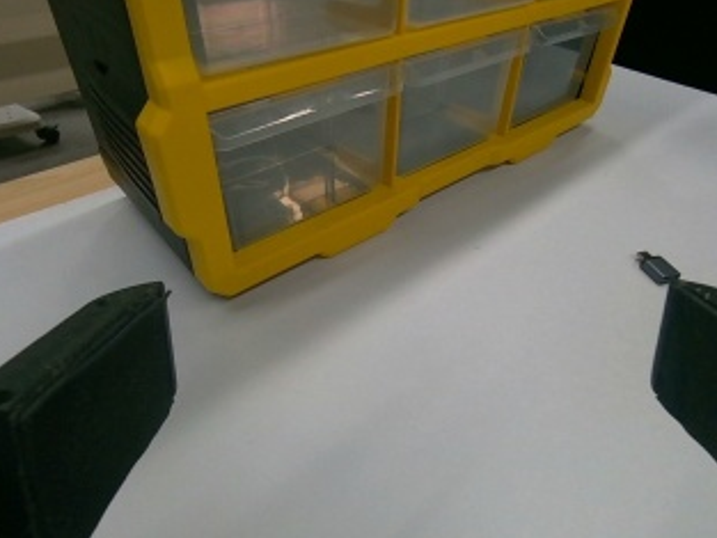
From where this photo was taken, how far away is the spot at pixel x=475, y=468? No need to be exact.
21 centimeters

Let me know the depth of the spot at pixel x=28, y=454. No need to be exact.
6 centimeters

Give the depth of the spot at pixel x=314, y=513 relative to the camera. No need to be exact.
19 centimeters

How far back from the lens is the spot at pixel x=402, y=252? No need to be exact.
31 centimeters

